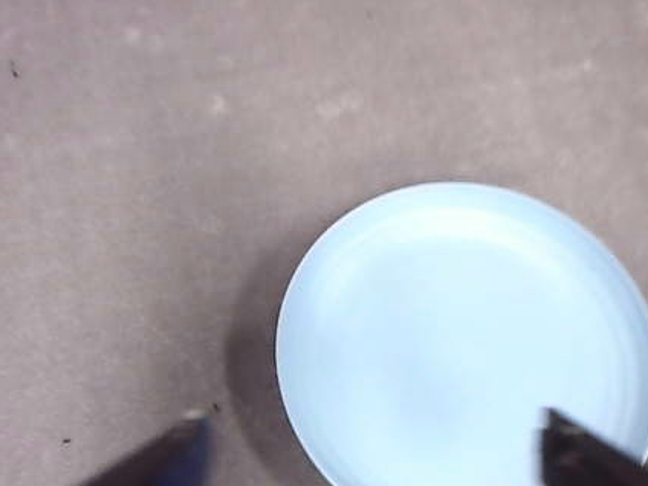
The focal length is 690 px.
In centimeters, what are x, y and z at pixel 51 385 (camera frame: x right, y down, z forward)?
(-14.0, 7.4, 36.6)

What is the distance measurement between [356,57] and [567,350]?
0.245 metres

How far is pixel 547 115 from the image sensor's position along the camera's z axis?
46.5cm

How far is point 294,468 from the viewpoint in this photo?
346 millimetres

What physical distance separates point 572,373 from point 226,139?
252mm

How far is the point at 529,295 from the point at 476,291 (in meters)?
0.031

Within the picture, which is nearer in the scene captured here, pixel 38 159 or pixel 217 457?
pixel 217 457

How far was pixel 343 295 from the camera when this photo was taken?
389mm

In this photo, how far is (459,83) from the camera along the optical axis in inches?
18.80

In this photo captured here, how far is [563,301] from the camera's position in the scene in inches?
15.27

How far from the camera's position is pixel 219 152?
44.4 centimetres

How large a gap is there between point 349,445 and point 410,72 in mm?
261

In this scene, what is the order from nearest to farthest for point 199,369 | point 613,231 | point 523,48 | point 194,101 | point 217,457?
1. point 217,457
2. point 199,369
3. point 613,231
4. point 194,101
5. point 523,48

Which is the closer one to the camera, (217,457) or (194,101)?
(217,457)

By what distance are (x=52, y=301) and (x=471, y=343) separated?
0.755 ft

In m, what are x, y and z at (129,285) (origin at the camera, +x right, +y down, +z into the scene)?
(-0.108, 0.024, 0.396)

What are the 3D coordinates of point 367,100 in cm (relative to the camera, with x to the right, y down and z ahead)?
(2.9, -9.5, 46.8)

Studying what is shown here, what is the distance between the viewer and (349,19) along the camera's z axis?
0.504 metres

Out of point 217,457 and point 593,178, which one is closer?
point 217,457

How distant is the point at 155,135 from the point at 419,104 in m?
0.171

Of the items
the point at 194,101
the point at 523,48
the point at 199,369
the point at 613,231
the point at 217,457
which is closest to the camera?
the point at 217,457

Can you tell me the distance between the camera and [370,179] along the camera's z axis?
0.437 m

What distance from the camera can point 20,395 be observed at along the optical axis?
1.194 ft
